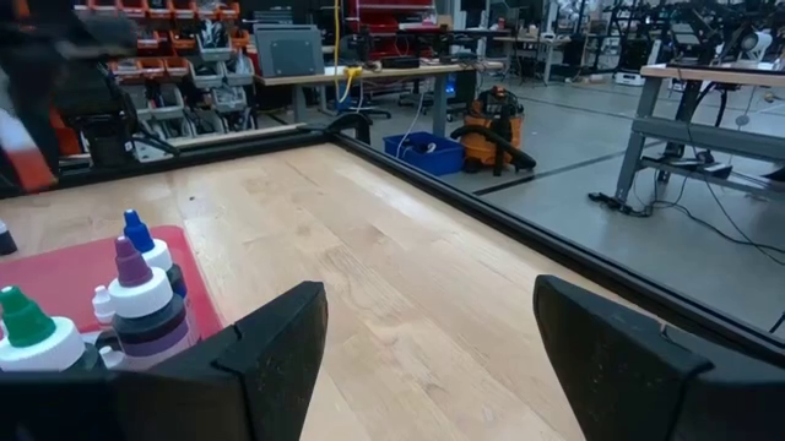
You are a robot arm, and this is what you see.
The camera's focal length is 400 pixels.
Closer to the TCP: the bottle near x=42, y=343 or the red tray near x=58, y=276? -> the bottle
The white cap near x=137, y=300 is on the left or the right of the end effector? -> left
Can you tell how far the white cap near x=137, y=300 is from the camera in centimetres? Round it. Write numbers in words. -> twenty-one centimetres
vertical offset, wrist-cam image, gripper line to the white cap near x=137, y=300
I need it in centimetres. Round it. Write numbers in words. -> down by six centimetres
